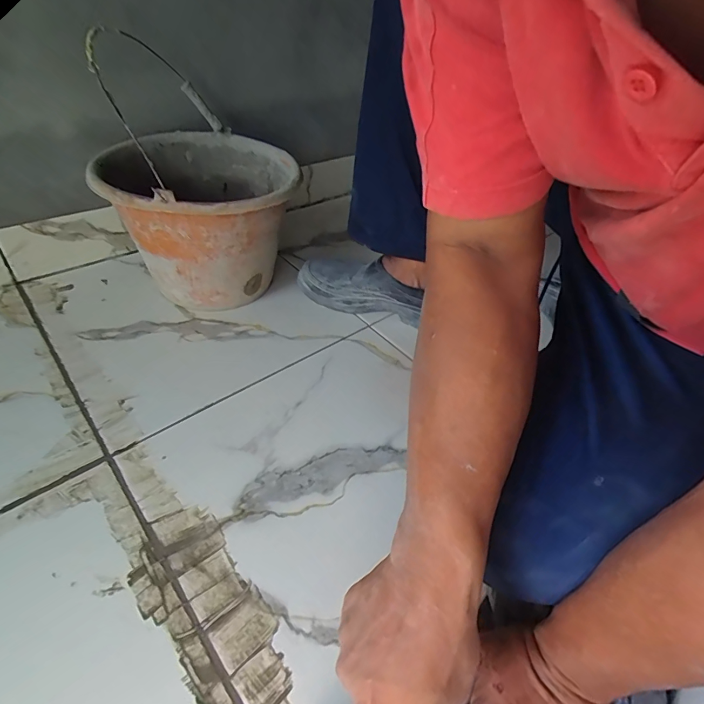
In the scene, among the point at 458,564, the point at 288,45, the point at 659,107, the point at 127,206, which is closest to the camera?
the point at 659,107

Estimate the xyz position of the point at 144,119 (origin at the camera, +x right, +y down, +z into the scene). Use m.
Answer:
(-0.299, -0.336, 0.603)

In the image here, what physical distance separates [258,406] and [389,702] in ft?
1.17

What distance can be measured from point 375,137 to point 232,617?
0.55 m

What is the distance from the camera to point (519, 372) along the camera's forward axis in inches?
11.21

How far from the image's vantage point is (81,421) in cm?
50.4

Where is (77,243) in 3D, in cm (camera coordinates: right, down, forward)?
(-46.8, -18.6, 71.2)

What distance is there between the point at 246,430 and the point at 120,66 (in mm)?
468

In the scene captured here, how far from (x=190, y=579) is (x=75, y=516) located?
13.9cm

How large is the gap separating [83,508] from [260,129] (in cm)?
66.7

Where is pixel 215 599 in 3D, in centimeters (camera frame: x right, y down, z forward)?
(-12.4, 22.4, 37.9)

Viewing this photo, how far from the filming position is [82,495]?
1.428 ft

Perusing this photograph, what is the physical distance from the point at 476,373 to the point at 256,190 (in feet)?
1.88

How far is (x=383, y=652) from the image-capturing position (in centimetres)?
25.6

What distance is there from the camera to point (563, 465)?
0.32m

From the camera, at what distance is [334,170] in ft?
3.10

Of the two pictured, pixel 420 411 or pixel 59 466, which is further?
pixel 59 466

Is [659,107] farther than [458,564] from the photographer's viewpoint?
No

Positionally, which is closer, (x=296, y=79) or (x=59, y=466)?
(x=59, y=466)

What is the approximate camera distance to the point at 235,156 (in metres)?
0.69

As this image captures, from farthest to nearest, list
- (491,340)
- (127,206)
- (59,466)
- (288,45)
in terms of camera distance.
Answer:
(288,45) → (127,206) → (59,466) → (491,340)

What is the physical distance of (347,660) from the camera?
0.884ft

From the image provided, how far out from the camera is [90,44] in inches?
17.40
